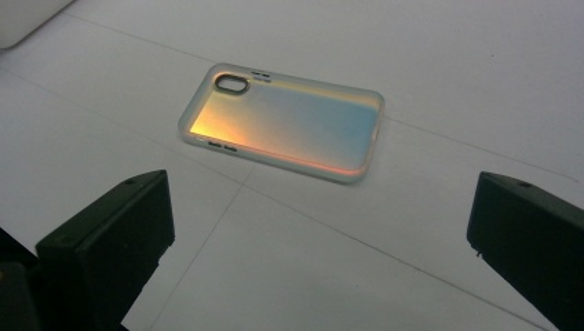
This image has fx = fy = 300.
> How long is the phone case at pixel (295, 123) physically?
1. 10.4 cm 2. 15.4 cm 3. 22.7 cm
2
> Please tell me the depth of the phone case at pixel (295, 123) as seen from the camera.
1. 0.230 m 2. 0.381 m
1
